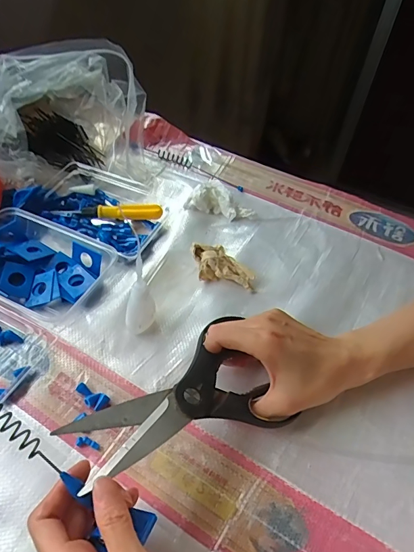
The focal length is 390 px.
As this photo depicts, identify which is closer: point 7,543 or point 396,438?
point 7,543

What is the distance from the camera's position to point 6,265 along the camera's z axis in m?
0.43

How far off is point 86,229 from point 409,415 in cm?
40.3

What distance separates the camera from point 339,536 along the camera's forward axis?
0.956 ft

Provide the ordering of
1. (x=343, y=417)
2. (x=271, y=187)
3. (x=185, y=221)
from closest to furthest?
(x=343, y=417), (x=185, y=221), (x=271, y=187)

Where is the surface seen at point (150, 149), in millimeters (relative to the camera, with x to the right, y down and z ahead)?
(-91, -199, 636)

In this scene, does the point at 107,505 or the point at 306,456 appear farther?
the point at 306,456

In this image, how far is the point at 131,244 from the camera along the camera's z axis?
1.585ft

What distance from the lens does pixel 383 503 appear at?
310 millimetres

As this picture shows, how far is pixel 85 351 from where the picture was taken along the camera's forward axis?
384mm

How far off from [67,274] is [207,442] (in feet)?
0.79

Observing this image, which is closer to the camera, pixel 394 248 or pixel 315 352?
pixel 315 352

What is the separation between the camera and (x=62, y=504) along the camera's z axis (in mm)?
234

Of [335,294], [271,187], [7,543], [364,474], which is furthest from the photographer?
[271,187]

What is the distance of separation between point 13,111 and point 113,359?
362mm

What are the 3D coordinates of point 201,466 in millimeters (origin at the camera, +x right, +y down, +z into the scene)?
(-4, 159, 320)

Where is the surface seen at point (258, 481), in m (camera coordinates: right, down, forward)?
(0.042, 0.168, 0.314)

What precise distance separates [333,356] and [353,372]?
0.88 inches

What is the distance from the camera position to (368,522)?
0.983 feet

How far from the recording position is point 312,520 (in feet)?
0.98

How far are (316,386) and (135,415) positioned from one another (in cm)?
15.4

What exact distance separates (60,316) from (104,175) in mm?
223

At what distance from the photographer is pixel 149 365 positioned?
1.249ft
